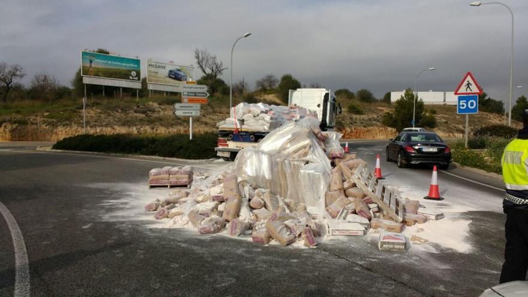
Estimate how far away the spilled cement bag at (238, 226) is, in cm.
660.5
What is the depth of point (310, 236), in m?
6.043
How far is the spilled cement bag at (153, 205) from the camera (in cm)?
825.8
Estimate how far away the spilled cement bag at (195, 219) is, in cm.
707.0
